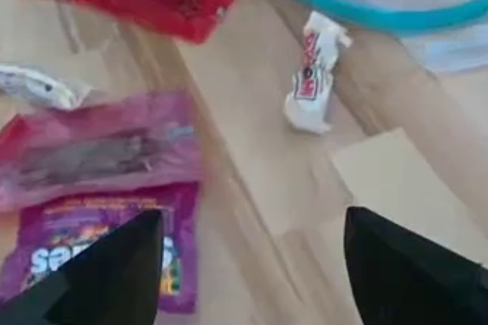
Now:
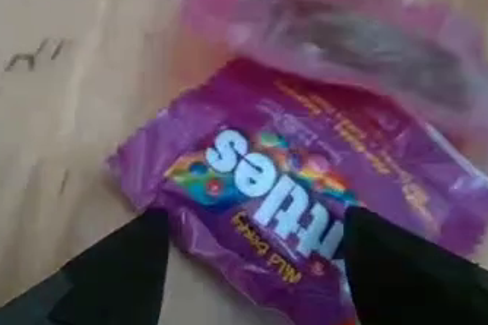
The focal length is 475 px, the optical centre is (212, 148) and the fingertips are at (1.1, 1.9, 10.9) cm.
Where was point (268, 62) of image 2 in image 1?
[28, 204]
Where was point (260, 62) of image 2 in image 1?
[27, 205]
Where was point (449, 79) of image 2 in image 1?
[138, 147]
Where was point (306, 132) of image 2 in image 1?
[74, 220]
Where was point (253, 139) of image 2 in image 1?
[49, 244]
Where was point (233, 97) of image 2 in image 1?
[33, 231]
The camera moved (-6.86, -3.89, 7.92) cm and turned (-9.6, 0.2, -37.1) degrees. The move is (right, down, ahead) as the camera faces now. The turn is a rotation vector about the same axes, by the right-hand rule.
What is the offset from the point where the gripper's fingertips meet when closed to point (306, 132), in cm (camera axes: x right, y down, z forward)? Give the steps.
Same point in image 1: (74, 220)
Lens distortion: small
With the camera's turn undone = (74, 220) rotated by (9.6, -0.2, 37.1) degrees = (81, 47)
Shift in x = 81 - 306 = -225 px
Pixels from centre = 81 - 212 = -131 px
Depth = (focal length × move right - pixels from centre × move ahead) / shift = (475 × (-6.86) - (-131) × 7.92) / (-225) = (-3258.5 - (-1037.52)) / (-225) = -2220.98 / (-225) = 9.9 cm
Right of the camera = (x - centre x) × depth / focal length = (306 - 212) × 9.9 / 475 = 2.0 cm
Down from the camera = (y - centre y) × depth / focal length = (132 - 148) × 9.9 / 475 = -0.3 cm
From the fingertips = (right, down, depth) - fingertips = (2.0, -0.3, 9.9) - (1.1, 1.9, 10.9) = (0.9, -2.2, -1.0) cm
Is that point where the fingertips would close? no
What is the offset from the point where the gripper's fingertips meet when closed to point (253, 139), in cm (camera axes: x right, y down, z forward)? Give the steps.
Same point in image 1: (49, 244)
Lens distortion: small
With the camera's turn undone = (49, 244) rotated by (9.6, -0.2, 37.1) degrees = (47, 51)
Shift in x = 47 - 253 = -206 px
Pixels from centre = 47 - 212 = -165 px
Depth = (focal length × move right - pixels from centre × move ahead) / shift = (475 × (-6.86) - (-165) × 7.92) / (-206) = (-3258.5 - (-1306.8)) / (-206) = -1951.7 / (-206) = 9.5 cm
Right of the camera = (x - centre x) × depth / focal length = (253 - 212) × 9.5 / 475 = 0.8 cm
Down from the camera = (y - centre y) × depth / focal length = (139 - 148) × 9.5 / 475 = -0.2 cm
From the fingertips = (right, down, depth) - fingertips = (0.8, -0.2, 9.5) - (1.1, 1.9, 10.9) = (-0.3, -2.1, -1.4) cm
Is that point where the fingertips would close? no
